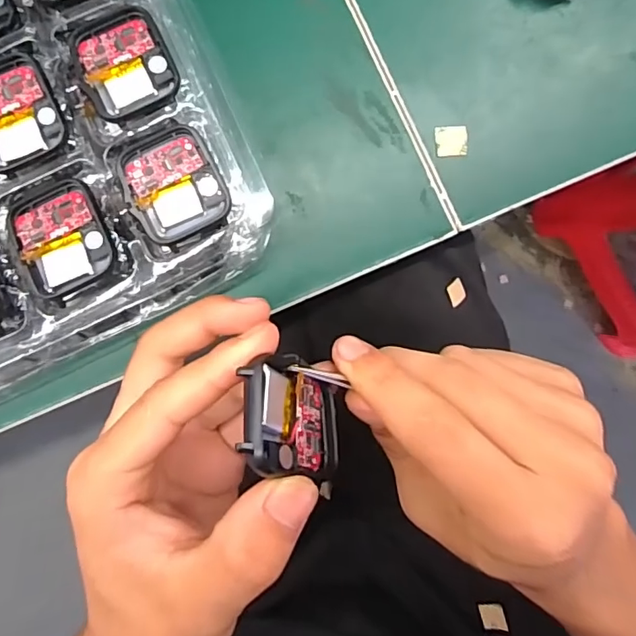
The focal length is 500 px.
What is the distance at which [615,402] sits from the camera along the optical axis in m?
1.066

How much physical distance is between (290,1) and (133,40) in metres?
0.098

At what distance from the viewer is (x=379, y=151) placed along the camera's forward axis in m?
0.251

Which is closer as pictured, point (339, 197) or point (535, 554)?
point (535, 554)

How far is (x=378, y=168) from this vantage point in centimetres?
25.3

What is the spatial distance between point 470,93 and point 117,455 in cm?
23.4

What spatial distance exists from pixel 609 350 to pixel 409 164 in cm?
94.2

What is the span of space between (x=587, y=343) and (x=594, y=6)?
887 mm

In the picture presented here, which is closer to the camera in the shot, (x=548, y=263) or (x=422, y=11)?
(x=422, y=11)

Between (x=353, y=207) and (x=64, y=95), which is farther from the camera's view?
(x=353, y=207)

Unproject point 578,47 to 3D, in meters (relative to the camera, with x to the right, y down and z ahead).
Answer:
(0.133, -0.141, 0.256)

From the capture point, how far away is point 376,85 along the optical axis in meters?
0.247

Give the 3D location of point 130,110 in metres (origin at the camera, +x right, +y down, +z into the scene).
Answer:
(-0.078, -0.087, 0.189)

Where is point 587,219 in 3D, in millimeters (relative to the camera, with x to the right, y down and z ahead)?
(459, -182, 913)

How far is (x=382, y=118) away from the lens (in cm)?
24.9

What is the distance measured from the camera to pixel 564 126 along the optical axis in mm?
259

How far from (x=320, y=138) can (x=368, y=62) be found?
0.046 metres

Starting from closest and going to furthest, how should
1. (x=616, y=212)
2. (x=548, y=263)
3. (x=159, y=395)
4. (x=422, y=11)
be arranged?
1. (x=159, y=395)
2. (x=422, y=11)
3. (x=616, y=212)
4. (x=548, y=263)

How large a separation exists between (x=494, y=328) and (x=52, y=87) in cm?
32.9

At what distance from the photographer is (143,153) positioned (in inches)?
7.41

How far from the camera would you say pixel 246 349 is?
169 millimetres

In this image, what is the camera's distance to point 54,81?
180mm

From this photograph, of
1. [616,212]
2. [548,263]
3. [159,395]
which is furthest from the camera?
[548,263]
